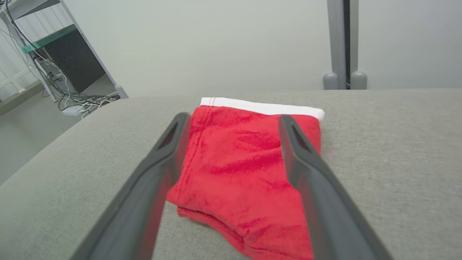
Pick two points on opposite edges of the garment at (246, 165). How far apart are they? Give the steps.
Physical span: about 15.7 cm
Endpoints: (237, 249), (253, 102)
Span in pixels = sqrt((253 - 237)^2 + (249 - 102)^2) = 148 px
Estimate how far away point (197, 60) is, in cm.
80.8
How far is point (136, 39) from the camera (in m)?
0.871
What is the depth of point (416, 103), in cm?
29.2
